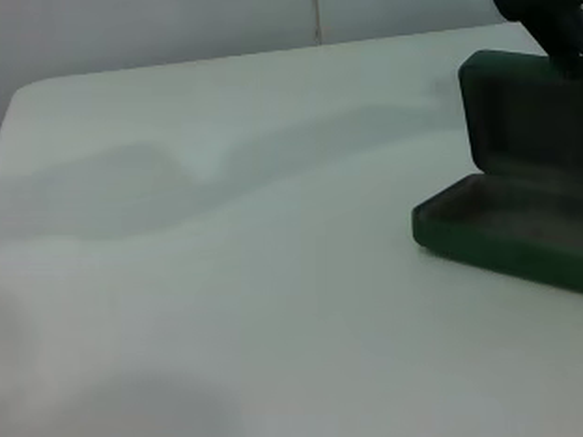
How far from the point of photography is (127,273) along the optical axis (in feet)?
1.746

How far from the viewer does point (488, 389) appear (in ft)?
1.426

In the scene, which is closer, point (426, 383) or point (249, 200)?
point (426, 383)

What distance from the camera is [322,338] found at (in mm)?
472

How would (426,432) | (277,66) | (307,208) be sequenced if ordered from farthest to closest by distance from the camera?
(277,66), (307,208), (426,432)

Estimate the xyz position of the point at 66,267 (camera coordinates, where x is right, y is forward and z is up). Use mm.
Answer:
(-104, 540, -23)

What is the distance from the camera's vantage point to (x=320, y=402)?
1.429 feet

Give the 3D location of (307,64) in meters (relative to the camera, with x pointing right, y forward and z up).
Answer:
(0.011, 0.771, 0.106)

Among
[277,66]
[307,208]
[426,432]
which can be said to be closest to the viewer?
[426,432]

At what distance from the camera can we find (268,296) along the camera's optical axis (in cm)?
50.5

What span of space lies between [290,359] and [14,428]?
107 mm

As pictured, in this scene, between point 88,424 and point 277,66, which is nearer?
point 88,424

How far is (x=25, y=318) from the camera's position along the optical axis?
0.503 m

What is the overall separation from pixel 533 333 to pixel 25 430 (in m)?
0.202

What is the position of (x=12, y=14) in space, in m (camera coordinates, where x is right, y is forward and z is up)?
(-0.188, 0.778, 0.139)

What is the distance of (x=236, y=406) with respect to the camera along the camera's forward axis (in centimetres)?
43.7

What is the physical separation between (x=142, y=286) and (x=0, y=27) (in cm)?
33.3

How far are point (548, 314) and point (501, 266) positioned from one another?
0.040 meters

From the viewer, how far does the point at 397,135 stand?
654 millimetres

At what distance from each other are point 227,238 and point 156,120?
0.165m

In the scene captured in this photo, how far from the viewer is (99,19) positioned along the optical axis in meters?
0.788

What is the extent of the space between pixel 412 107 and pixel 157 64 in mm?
212

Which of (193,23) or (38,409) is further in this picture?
(193,23)
